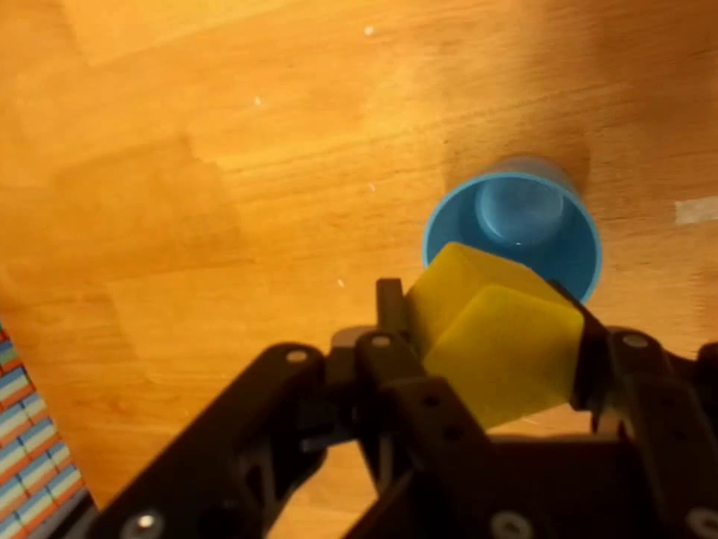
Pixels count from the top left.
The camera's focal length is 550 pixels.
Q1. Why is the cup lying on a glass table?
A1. The surface under the cup is actually wood, not glass.

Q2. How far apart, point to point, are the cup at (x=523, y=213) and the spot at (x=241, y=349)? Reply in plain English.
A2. The straight-line distance between the cup at (x=523, y=213) and the spot at (x=241, y=349) is 25.7 centimeters.

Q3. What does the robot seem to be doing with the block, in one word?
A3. Placing

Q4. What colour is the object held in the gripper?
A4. The object in the gripper is yellow.

